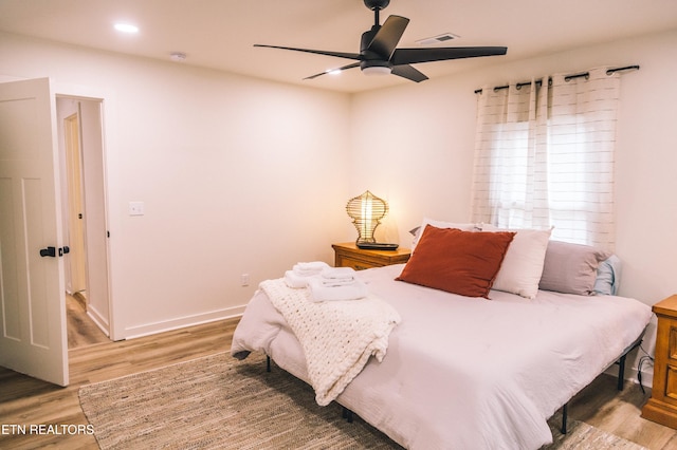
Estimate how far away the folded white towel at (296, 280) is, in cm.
293.8
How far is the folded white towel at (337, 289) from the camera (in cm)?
266.4
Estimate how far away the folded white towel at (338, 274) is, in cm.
276.0
